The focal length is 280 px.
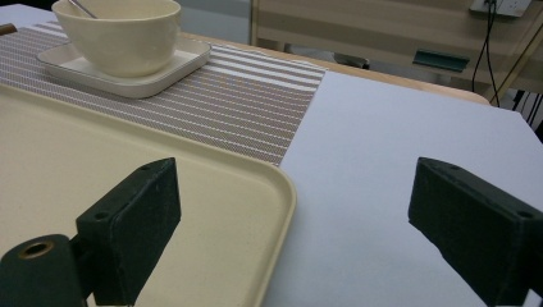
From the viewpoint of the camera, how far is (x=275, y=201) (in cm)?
18.3

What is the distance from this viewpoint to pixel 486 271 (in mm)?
70

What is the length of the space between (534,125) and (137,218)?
1.749 m

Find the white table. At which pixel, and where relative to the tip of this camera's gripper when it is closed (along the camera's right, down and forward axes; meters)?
(396,147), offset (0.103, -0.011, 0.136)

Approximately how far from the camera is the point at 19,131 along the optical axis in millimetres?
217

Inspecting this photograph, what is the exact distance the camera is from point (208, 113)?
265 mm

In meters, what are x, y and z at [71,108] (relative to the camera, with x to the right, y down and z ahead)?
(-0.167, -0.038, 0.230)

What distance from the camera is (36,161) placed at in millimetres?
192

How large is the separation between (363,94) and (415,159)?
118 mm

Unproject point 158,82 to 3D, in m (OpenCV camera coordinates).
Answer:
(-0.113, -0.071, 0.278)

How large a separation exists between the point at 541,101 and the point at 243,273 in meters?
1.662

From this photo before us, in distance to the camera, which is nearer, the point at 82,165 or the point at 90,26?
the point at 82,165

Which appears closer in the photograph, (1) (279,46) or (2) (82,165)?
(2) (82,165)

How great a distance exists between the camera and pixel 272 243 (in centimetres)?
15.5

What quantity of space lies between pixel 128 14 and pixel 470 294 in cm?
41.7

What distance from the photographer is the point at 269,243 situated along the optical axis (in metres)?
0.156

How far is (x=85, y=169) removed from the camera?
0.191 meters

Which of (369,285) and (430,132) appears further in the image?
(430,132)
